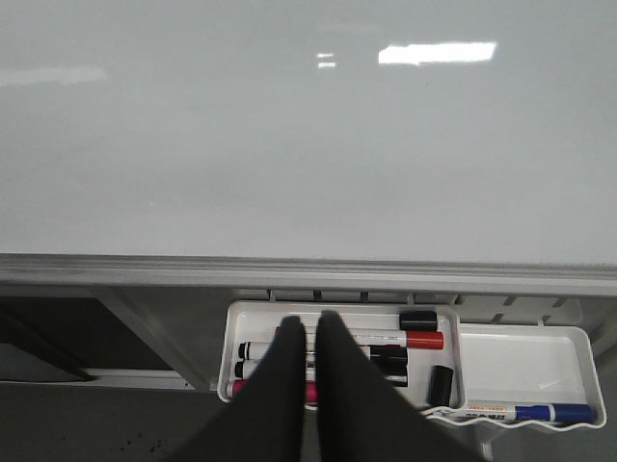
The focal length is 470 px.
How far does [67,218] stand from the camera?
11.02 inches

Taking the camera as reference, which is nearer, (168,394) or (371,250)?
(371,250)

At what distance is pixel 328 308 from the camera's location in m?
0.417

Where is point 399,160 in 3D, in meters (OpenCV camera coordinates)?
(0.046, -0.032, 0.250)

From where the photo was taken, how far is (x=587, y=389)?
1.316ft

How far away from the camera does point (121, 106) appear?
252 mm

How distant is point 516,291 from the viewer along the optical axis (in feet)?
0.881

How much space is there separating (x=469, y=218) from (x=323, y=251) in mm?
83

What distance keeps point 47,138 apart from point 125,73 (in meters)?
0.061

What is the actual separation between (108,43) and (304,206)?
0.130m

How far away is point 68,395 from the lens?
1.050 metres

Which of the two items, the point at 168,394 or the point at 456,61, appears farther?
the point at 168,394

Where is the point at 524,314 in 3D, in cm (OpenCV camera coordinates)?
(18.4, 8.1, 41.3)

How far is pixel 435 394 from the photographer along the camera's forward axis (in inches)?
14.95

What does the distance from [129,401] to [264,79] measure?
998 millimetres

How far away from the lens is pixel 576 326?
423 millimetres

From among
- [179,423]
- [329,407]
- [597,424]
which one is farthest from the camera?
[179,423]

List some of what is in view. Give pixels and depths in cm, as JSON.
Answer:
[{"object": "white marker tray", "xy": [443, 319], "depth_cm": 40.8}]
